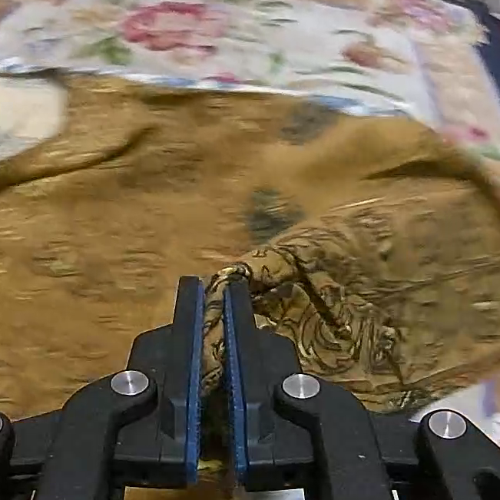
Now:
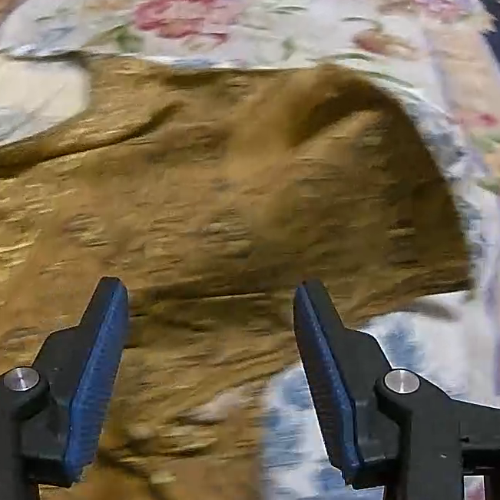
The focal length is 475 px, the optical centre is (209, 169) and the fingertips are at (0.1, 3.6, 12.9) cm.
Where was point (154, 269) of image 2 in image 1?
[126, 302]
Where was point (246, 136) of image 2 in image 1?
[226, 159]
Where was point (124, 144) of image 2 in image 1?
[98, 168]
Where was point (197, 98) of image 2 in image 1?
[175, 120]
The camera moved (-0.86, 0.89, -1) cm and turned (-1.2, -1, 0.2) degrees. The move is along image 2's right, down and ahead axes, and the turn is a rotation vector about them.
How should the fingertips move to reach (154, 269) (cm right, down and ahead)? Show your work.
In image 1: (126, 302)
Lens distortion: too large to triangulate
Estimated depth ≈ 21.9 cm
Right of the camera = (x - centre x) × depth / focal length = (154 - 209) × 21.9 / 475 = -2.5 cm
Down from the camera = (y - centre y) × depth / focal length = (269 - 169) × 21.9 / 475 = 4.6 cm
Offset = (right, down, depth) - fingertips = (-2.5, 4.6, 21.9) - (0.1, 3.6, 12.9) = (-2.6, 1.0, 9.0) cm
Between the fingers? no
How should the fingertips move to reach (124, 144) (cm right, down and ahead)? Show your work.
In image 1: (98, 168)
Lens distortion: too large to triangulate
Estimated depth ≈ 27.4 cm
Right of the camera = (x - centre x) × depth / focal length = (124 - 209) × 27.4 / 475 = -4.9 cm
Down from the camera = (y - centre y) × depth / focal length = (144 - 169) × 27.4 / 475 = -1.4 cm
Offset = (right, down, depth) - fingertips = (-4.9, -1.4, 27.4) - (0.1, 3.6, 12.9) = (-5.0, -5.0, 14.5) cm
Between the fingers? no
